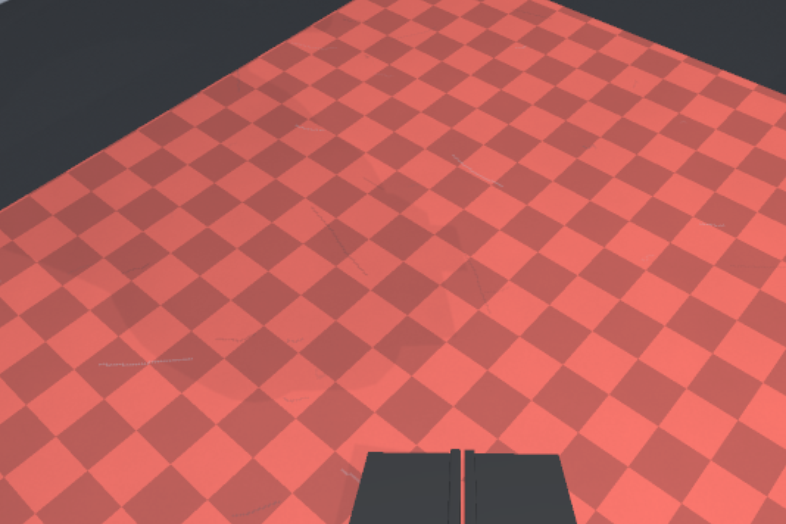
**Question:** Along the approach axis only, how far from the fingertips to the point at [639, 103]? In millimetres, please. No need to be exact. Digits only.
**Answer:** 175

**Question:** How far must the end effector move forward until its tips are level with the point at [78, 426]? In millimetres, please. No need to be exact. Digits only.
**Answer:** 58

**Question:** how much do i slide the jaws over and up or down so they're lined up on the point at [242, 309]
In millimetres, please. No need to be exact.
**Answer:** 66 left, 5 up

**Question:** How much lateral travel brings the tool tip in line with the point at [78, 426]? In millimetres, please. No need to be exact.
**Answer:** 103 left

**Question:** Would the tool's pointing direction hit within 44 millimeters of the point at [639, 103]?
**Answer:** no

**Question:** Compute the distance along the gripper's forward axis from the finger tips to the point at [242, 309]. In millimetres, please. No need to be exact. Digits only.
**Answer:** 91

